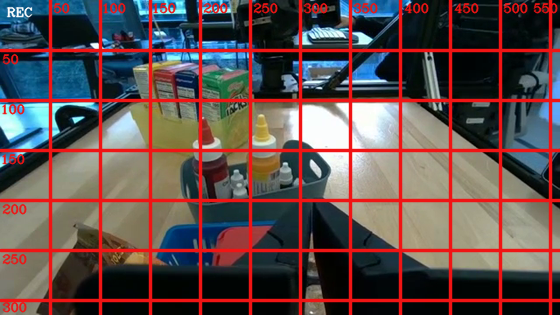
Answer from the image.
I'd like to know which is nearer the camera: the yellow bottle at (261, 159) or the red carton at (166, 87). yellow bottle
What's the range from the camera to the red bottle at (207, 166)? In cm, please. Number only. 27.8
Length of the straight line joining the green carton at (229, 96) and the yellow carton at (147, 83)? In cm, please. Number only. 15.3
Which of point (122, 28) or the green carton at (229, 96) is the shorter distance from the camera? green carton at (229, 96)
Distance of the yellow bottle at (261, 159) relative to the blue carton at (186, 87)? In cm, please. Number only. 21.9
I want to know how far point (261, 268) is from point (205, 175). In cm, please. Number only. 25.6
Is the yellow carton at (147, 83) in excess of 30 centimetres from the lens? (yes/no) Yes.
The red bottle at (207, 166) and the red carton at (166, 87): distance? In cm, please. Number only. 23.6
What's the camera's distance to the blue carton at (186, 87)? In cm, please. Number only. 42.8
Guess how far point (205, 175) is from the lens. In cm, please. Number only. 28.1
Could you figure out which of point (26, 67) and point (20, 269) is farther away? point (26, 67)
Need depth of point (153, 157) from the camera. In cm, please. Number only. 46.0
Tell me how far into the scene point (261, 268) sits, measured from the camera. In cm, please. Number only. 3.6
